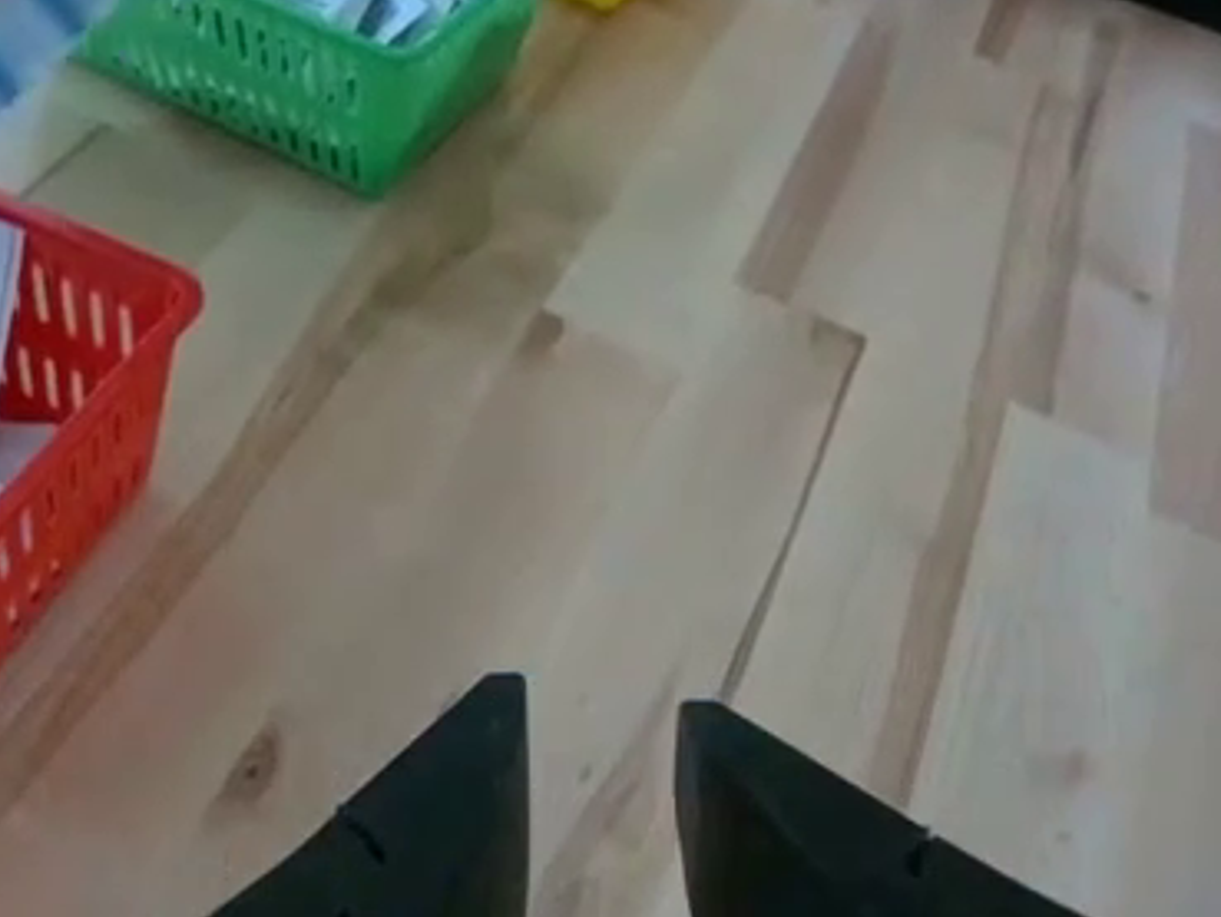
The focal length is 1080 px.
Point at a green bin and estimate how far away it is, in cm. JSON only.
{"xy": [352, 104], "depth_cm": 28.6}
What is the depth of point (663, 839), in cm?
22.0
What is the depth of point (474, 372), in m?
0.28
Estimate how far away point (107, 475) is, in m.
0.22
